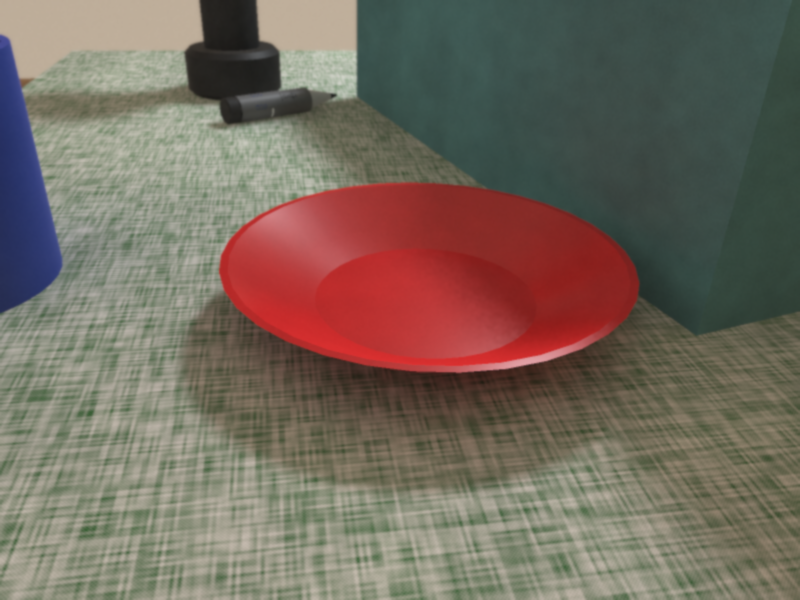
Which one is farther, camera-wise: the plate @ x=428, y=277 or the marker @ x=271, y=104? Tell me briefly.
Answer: My answer is the marker.
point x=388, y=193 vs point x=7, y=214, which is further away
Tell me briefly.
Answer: The more distant is point x=388, y=193.
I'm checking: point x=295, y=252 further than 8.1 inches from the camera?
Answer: yes
